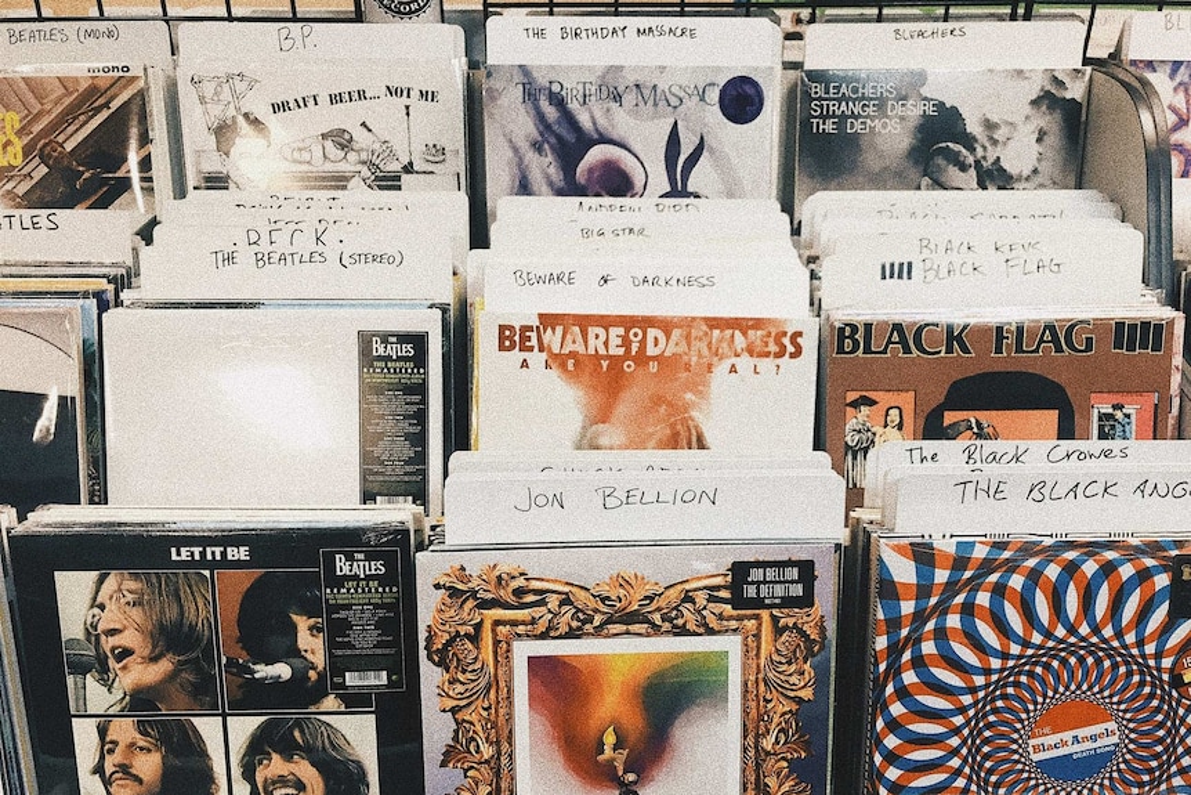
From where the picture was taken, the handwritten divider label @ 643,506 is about 132 cm away.
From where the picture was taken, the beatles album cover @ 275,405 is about 148 cm away.
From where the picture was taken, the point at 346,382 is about 148 cm away.
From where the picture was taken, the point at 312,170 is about 171 cm away.
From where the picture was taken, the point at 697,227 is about 157 cm away.
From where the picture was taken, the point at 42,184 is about 173 cm away.
